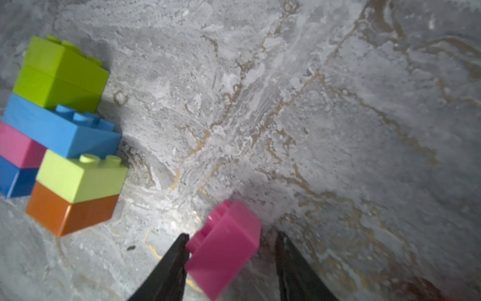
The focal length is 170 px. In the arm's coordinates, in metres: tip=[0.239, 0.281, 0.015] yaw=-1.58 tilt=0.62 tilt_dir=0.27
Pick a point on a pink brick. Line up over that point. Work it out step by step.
Pink brick: at (223, 246)
Spot straight below the gripper: (234, 243)
Gap right in the image ≈ -0.001 m
Gap up in the image ≈ 0.007 m
Image right, in the arm's axes = (cos(yaw), sin(yaw)) = (cos(-1.58), sin(-1.58)) = (-0.009, -1.000)
Image up, in the arm's axes = (-sin(yaw), cos(yaw)) = (1.000, -0.009)
Move = gap right × image right + gap up × image up = -0.001 × (-0.009, -1.000) + 0.007 × (1.000, -0.009) = (0.007, 0.001) m
Target = tip + move = (0.239, 0.281) + (0.007, 0.001) = (0.246, 0.282) m
Distance to move = √(0.007² + 0.001²) = 0.007 m
Lined up before the move (within 0.02 m)? 0.007 < 0.02, so yes
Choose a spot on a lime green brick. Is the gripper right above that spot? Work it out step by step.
Lime green brick: at (84, 179)
Spot straight below the gripper: (234, 243)
Gap right in the image ≈ -0.085 m
Gap up in the image ≈ 0.033 m
Image right, in the arm's axes = (cos(yaw), sin(yaw)) = (cos(-1.58), sin(-1.58)) = (-0.009, -1.000)
Image up, in the arm's axes = (-sin(yaw), cos(yaw)) = (1.000, -0.009)
Move = gap right × image right + gap up × image up = -0.085 × (-0.009, -1.000) + 0.033 × (1.000, -0.009) = (0.034, 0.085) m
Target = tip + move = (0.239, 0.281) + (0.034, 0.085) = (0.273, 0.366) m
Distance to move = √(0.034² + 0.085²) = 0.092 m
Lined up (within 0.02 m)? 0.092 ≥ 0.02, so no
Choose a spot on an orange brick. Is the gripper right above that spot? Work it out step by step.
Orange brick: at (64, 217)
Spot straight below the gripper: (234, 243)
Gap right in the image ≈ -0.095 m
Gap up in the image ≈ 0.012 m
Image right, in the arm's axes = (cos(yaw), sin(yaw)) = (cos(-1.58), sin(-1.58)) = (-0.009, -1.000)
Image up, in the arm's axes = (-sin(yaw), cos(yaw)) = (1.000, -0.009)
Move = gap right × image right + gap up × image up = -0.095 × (-0.009, -1.000) + 0.012 × (1.000, -0.009) = (0.013, 0.095) m
Target = tip + move = (0.239, 0.281) + (0.013, 0.095) = (0.252, 0.376) m
Distance to move = √(0.013² + 0.095²) = 0.096 m
Lined up (within 0.02 m)? 0.096 ≥ 0.02, so no
